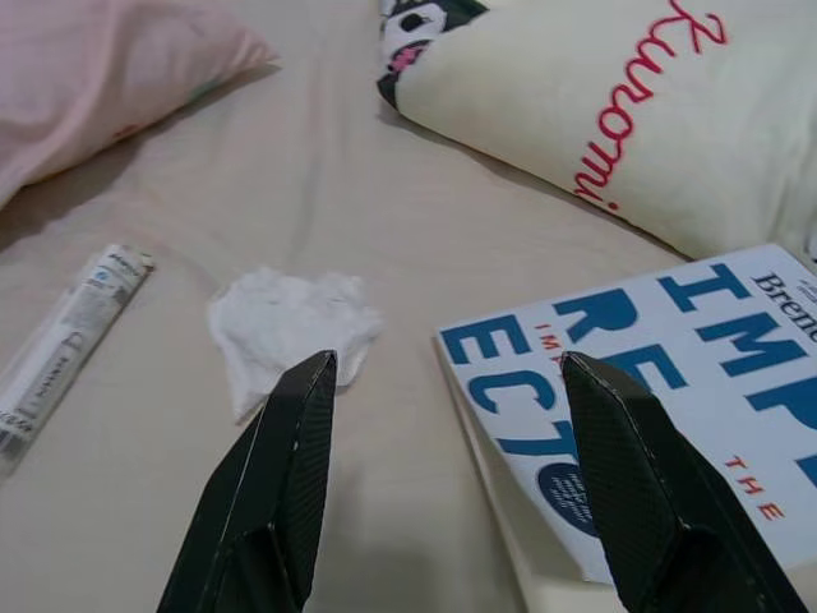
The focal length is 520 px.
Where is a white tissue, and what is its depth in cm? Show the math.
Pixel: (273, 319)
Edges: (223, 353), (366, 306)
Apparent size = sqrt((366 - 223)^2 + (353 - 306)^2) = 151 px
Actual size: about 8.2 cm
Depth = focal length * actual size / apparent size = 520 * 8.2 / 151 = 28.2 cm
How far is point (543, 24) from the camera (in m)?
0.335
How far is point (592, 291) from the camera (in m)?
0.289
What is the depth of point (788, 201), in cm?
28.7
